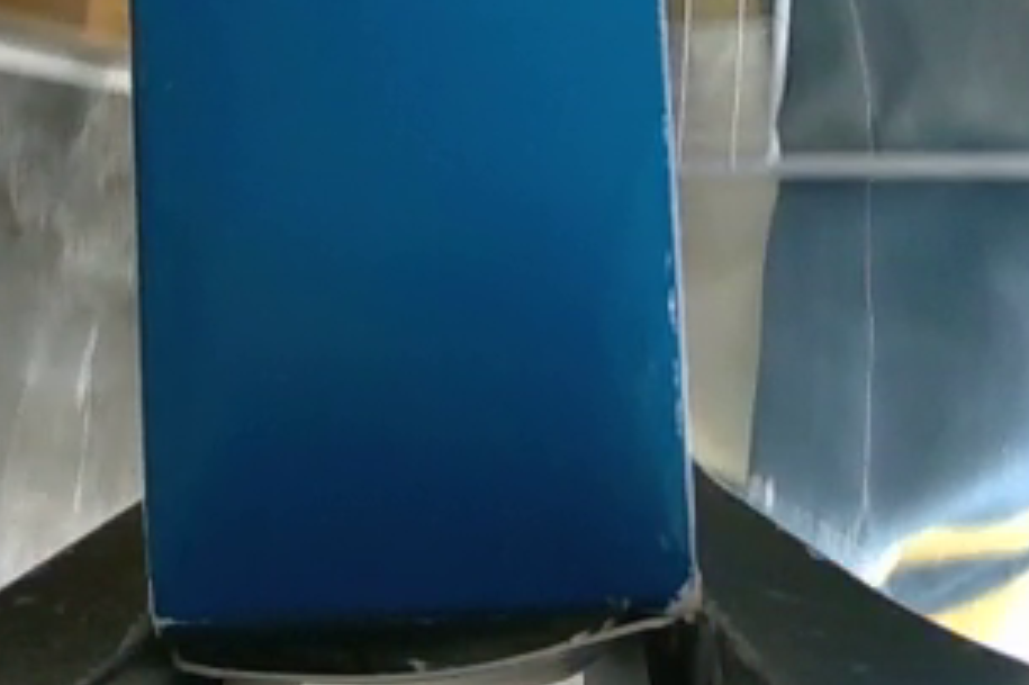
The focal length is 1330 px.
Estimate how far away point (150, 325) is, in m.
0.079
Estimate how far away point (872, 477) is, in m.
0.218
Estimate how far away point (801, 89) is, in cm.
30.5
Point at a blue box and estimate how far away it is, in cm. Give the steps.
Pixel: (413, 244)
Opposite edges: (138, 38), (660, 16)
Size in the image = √((660 - 138)² + (38 - 16)²) = 522 px
True size ≈ 3.2 cm
Distance from the camera = focal length · true size / size in the image = 1330 · 3.2 / 522 = 8.2 cm
